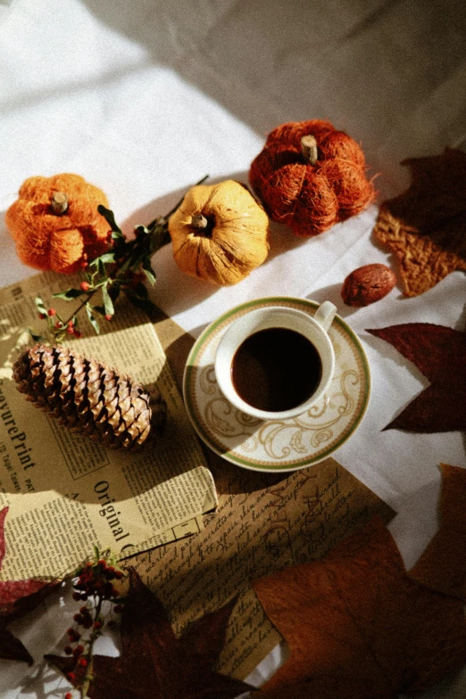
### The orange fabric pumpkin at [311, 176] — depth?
55.2 centimetres

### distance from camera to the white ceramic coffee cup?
54.4 centimetres

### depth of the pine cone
53.7 centimetres

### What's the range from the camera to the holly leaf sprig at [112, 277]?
58.9 centimetres

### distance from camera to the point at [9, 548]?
57.1 centimetres

